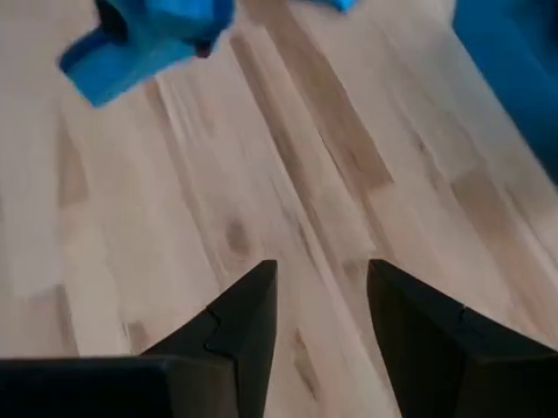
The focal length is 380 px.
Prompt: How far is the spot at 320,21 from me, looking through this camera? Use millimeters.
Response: 416 millimeters

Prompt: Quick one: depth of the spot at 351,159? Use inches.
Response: 14.0 inches

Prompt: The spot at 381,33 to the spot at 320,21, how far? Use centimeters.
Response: 6.9 centimeters

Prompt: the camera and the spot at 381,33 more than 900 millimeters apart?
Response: nope

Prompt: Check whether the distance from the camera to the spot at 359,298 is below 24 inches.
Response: yep

